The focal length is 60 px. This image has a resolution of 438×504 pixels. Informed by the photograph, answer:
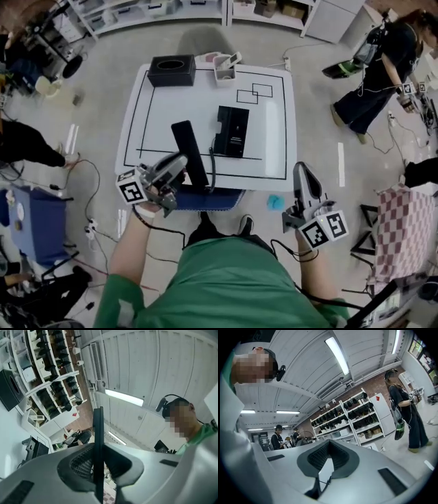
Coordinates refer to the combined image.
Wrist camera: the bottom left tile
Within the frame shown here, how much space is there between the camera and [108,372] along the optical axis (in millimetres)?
1909

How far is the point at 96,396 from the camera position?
321.4 centimetres

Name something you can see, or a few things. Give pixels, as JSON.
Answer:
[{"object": "handset", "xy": [98, 429]}]

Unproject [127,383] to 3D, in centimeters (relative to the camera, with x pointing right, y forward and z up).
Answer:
(58.0, 176.4, 98.9)

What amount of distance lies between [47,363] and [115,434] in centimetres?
446.2

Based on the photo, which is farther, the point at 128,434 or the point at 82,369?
the point at 128,434

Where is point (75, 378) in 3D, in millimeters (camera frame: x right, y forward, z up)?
(-943, 1515, 1140)

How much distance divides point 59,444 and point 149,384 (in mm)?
2474

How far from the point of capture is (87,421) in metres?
3.67

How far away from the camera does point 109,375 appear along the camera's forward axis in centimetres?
195.9

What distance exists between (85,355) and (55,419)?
8.109 ft

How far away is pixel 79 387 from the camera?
5.731 ft

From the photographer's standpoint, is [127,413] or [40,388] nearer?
[40,388]

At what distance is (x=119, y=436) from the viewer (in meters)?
3.74

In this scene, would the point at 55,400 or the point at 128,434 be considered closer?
the point at 55,400

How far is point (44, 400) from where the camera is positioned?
1.10m

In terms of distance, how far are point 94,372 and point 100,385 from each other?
2.189 ft

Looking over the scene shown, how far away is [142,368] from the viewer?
1.26 m
